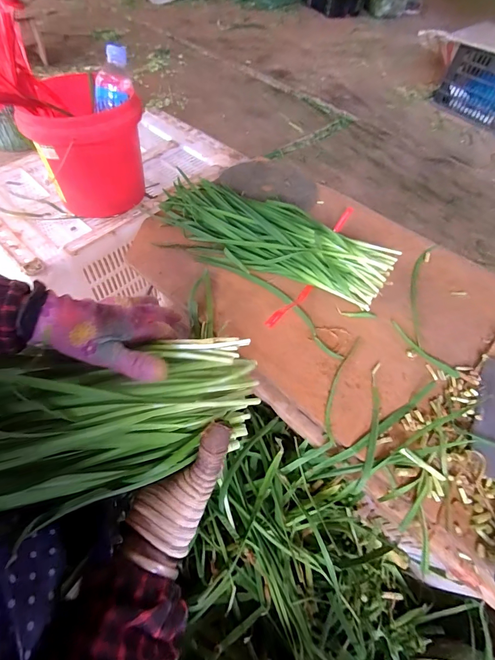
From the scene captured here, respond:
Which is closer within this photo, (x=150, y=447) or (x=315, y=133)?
(x=150, y=447)

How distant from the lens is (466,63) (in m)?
1.85

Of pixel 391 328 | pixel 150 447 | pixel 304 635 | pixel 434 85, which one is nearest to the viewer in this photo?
pixel 150 447

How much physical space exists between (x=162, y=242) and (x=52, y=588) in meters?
0.49

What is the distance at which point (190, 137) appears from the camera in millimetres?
838

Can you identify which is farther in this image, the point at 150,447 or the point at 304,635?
the point at 304,635

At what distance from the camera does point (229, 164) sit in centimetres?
78.7

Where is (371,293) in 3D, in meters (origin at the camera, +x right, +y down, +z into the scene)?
(0.195, -0.060, 0.562)

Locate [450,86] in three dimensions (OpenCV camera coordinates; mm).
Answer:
(1127, -1373, 1939)

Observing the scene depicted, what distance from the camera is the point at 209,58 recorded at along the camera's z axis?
215.4 cm

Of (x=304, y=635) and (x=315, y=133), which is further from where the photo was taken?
(x=315, y=133)

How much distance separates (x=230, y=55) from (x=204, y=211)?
7.375 ft

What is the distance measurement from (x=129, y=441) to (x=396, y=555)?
45.6cm

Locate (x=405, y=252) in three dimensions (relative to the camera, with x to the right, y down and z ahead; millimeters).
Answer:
(285, -145, 644)

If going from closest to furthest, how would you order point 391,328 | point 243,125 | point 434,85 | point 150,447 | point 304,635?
point 150,447 → point 304,635 → point 391,328 → point 243,125 → point 434,85

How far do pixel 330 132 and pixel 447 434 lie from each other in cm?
172.8

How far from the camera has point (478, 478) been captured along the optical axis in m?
0.42

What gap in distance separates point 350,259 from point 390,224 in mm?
203

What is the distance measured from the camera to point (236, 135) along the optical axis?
5.184ft

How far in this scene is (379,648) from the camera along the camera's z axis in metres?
0.50

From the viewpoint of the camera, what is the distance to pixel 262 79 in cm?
205.7

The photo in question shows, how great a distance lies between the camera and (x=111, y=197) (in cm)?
61.4

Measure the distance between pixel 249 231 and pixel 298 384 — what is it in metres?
0.28
